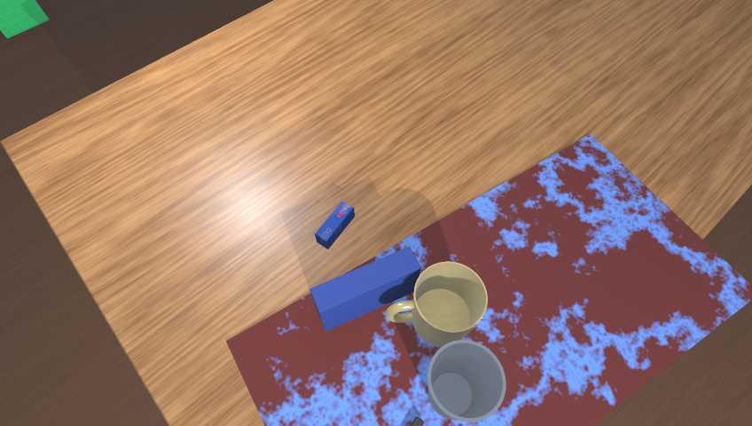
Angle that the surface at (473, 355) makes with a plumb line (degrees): 7
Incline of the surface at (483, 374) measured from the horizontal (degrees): 83
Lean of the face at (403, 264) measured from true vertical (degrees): 90
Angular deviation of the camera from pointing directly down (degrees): 29
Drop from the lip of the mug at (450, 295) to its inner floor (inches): 3
